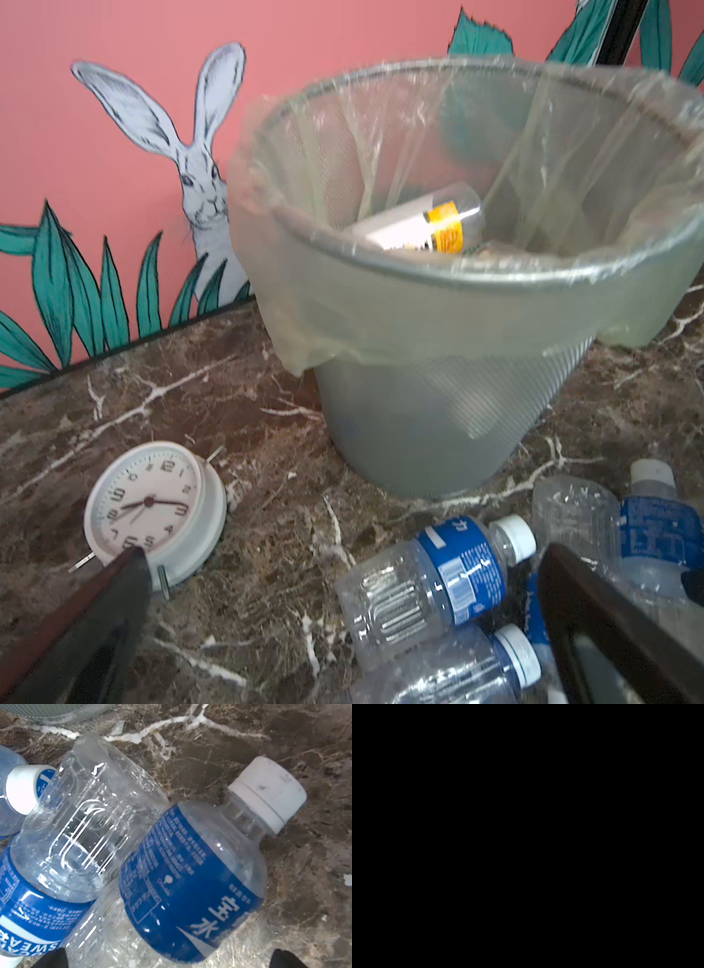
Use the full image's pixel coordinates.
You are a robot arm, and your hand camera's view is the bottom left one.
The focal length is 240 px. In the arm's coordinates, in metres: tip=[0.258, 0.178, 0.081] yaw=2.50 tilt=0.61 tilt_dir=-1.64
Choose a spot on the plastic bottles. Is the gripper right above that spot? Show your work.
Plastic bottles: at (86, 846)
Spot straight below the gripper: (170, 953)
Gap right in the image ≈ -0.046 m
Gap up in the image ≈ 0.042 m
Image right, in the arm's axes = (cos(yaw), sin(yaw)) = (cos(2.50), sin(2.50)) = (-0.801, 0.598)
Image up, in the arm's axes = (-sin(yaw), cos(yaw)) = (-0.598, -0.801)
Move = gap right × image right + gap up × image up = -0.046 × (-0.801, 0.598) + 0.042 × (-0.598, -0.801) = (0.012, -0.061) m
Target = tip + move = (0.258, 0.178) + (0.012, -0.061) = (0.270, 0.117) m
Length of the move = √(0.012² + (-0.061)²) = 0.062 m
Lined up (within 0.02 m)? 0.062 ≥ 0.02, so no
